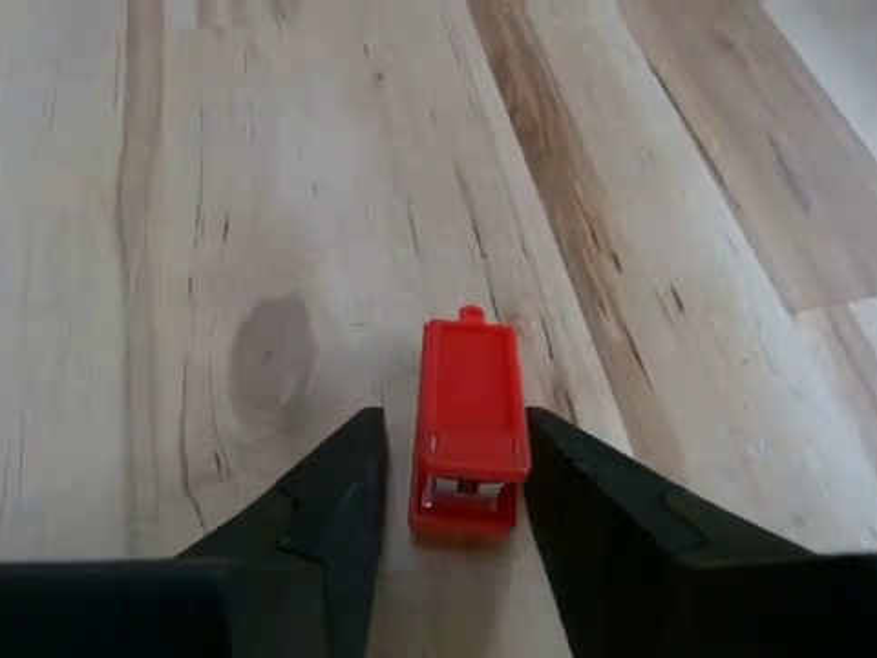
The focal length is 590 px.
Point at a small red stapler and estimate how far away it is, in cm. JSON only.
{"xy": [468, 430], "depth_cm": 8.9}
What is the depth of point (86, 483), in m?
0.107
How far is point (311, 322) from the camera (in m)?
0.123
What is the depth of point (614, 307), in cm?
12.6
